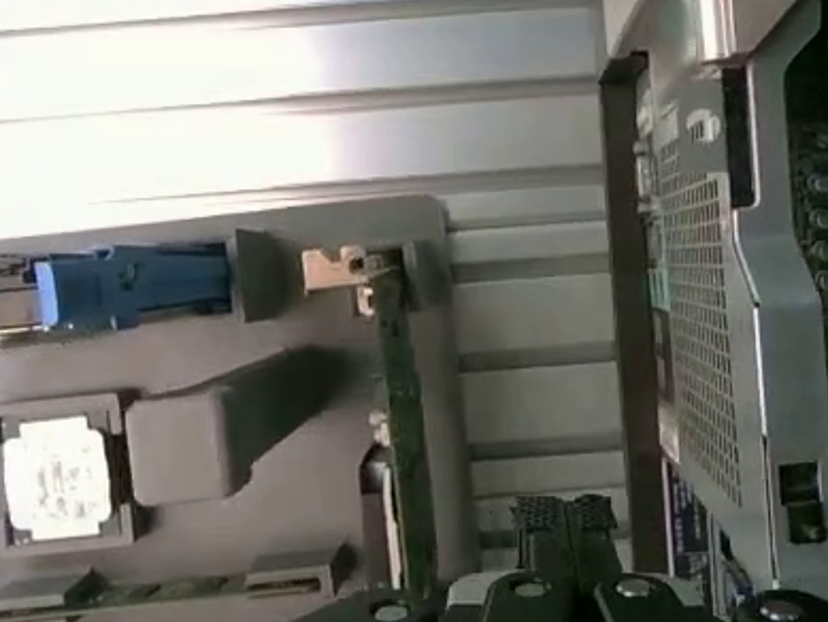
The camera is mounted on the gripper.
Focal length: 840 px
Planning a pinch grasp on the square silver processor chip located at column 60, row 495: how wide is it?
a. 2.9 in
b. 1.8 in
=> b
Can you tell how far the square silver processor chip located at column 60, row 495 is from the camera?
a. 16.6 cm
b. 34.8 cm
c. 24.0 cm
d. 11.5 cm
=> b
